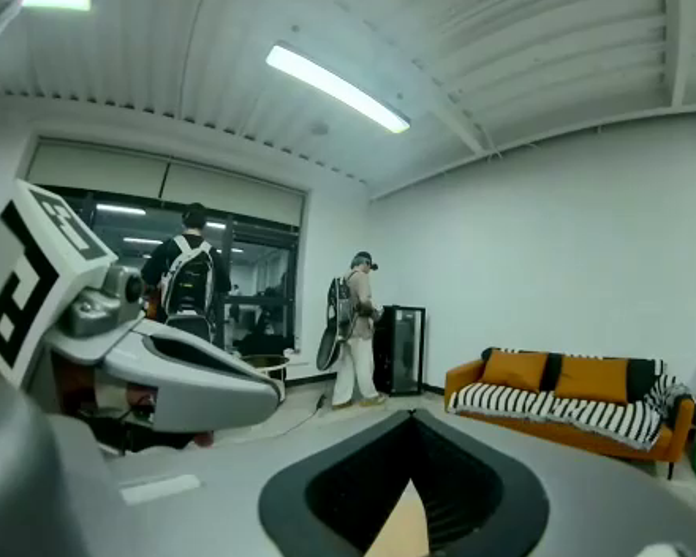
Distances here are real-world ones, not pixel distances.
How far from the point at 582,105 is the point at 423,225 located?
7.033ft

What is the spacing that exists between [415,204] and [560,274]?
1972 millimetres

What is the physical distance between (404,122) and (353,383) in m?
2.44

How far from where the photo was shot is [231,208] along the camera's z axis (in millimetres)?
2917

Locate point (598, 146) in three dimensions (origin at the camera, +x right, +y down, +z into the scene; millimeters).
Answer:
(2058, -1241, 1215)

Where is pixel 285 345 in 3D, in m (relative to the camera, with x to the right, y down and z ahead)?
(-0.823, 0.849, 3.074)

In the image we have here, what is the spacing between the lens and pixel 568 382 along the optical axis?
112.6 centimetres

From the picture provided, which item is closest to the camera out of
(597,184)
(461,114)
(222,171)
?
(597,184)

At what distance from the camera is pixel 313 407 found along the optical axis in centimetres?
225.1

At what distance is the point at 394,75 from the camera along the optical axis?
145.9 centimetres

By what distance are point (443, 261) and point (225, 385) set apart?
2657 mm

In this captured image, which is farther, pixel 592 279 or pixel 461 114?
pixel 461 114

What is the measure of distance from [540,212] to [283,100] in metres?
2.62

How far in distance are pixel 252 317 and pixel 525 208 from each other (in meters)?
3.29

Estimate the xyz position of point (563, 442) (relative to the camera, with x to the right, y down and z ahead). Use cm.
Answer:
(123.6, 99.9, 86.1)

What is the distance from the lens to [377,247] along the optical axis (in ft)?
11.49

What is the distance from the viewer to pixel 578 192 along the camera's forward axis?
1385 mm

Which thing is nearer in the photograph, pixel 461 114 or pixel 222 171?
pixel 461 114

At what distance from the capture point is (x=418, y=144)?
2.52 m

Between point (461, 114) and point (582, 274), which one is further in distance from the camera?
point (461, 114)

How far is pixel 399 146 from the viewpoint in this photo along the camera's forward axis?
261.3 cm

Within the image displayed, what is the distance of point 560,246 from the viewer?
1.50 m

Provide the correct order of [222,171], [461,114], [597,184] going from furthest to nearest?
[222,171]
[461,114]
[597,184]
